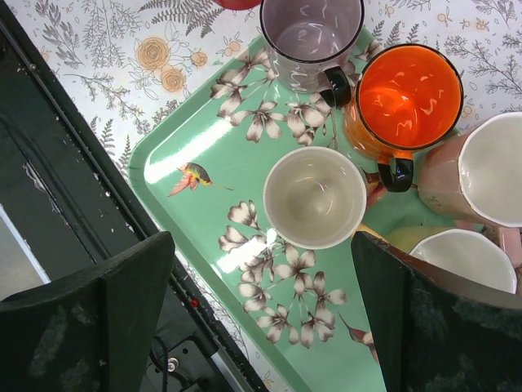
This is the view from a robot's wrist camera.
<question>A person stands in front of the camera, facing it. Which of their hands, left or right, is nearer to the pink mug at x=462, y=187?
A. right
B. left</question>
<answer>B. left</answer>
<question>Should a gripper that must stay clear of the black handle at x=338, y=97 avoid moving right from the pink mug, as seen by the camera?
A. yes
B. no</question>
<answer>B. no</answer>
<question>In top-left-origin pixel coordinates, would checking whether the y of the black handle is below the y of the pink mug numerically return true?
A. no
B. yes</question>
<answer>B. yes</answer>
